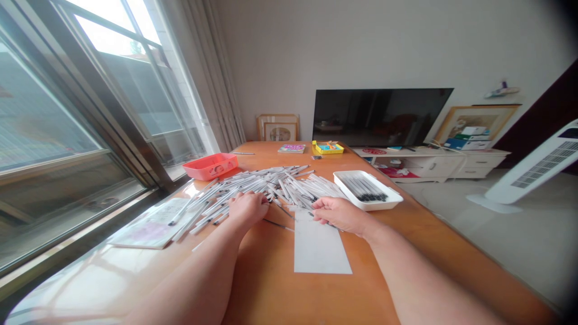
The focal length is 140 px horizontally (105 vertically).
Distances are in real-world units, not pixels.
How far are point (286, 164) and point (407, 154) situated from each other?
5.456ft

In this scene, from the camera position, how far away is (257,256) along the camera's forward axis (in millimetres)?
290

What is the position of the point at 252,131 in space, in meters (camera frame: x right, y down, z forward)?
(-0.474, -0.576, 1.781)

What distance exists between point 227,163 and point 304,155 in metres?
0.442

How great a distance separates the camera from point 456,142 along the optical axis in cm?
181.3

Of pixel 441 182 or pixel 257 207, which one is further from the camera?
pixel 441 182

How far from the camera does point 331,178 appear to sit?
57.9 cm

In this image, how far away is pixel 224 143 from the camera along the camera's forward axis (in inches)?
48.70

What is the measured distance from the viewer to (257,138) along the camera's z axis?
1.771 metres

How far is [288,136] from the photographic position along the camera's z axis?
170.7 centimetres

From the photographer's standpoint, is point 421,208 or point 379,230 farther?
point 421,208

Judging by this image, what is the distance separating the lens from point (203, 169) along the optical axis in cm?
55.8

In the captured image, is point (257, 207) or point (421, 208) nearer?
point (257, 207)

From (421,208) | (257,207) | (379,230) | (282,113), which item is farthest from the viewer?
(282,113)

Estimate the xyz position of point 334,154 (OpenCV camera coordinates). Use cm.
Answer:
(26.6, -9.5, 87.0)

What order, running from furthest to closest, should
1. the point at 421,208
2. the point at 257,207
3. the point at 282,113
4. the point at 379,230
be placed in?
1. the point at 282,113
2. the point at 421,208
3. the point at 257,207
4. the point at 379,230

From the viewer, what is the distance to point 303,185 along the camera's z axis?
0.515 meters

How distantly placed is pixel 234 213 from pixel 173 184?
937 millimetres

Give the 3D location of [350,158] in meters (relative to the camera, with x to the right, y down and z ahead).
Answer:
(0.345, -0.062, 0.824)

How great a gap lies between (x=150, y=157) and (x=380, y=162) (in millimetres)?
2264

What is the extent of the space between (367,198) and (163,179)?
1.155 m

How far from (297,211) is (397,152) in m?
1.823

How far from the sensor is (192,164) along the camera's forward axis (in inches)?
25.33
